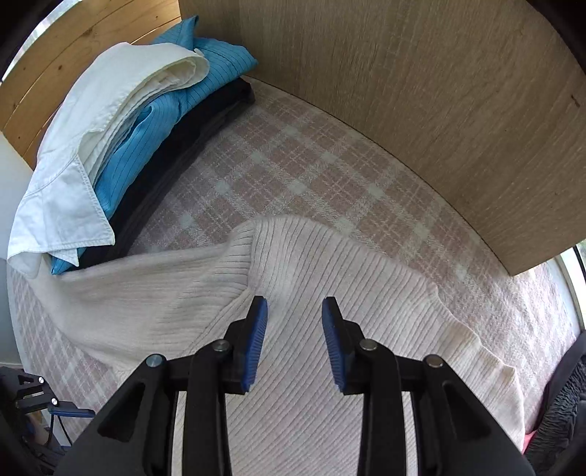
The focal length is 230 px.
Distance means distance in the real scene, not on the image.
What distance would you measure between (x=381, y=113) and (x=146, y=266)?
23.9cm

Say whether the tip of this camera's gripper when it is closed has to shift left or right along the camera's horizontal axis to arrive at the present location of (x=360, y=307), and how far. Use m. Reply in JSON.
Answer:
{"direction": "right", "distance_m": 0.045}

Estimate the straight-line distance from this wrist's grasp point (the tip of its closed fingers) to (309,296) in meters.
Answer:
0.024

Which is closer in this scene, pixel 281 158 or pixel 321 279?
pixel 321 279

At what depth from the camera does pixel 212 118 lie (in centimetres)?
17.5

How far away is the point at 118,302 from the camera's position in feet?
0.495

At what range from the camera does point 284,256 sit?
15.9 centimetres

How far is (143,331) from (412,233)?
236mm

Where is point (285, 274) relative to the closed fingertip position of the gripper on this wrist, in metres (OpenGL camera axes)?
(-0.007, 0.016, -0.027)

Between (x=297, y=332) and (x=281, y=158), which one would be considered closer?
(x=297, y=332)

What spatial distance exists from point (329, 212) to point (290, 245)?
0.135ft

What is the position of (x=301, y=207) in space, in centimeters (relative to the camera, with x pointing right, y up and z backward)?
(0.6, 2.9, -17.6)

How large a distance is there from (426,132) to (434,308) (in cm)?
13.9

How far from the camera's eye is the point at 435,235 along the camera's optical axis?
15.9 cm

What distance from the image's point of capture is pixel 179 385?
0.207 ft

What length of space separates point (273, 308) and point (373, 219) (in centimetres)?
10.1

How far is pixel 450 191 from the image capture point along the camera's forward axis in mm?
163

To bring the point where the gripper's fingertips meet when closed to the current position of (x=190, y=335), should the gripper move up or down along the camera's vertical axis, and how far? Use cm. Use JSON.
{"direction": "down", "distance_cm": 3.2}

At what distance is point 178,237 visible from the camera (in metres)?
0.178

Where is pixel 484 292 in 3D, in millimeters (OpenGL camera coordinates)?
(165, -42, -140)

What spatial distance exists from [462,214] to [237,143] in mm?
227

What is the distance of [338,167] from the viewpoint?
0.183 metres

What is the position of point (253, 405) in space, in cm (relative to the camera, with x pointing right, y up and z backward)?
(-3.0, -11.6, -13.1)

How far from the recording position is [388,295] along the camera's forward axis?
14.7cm
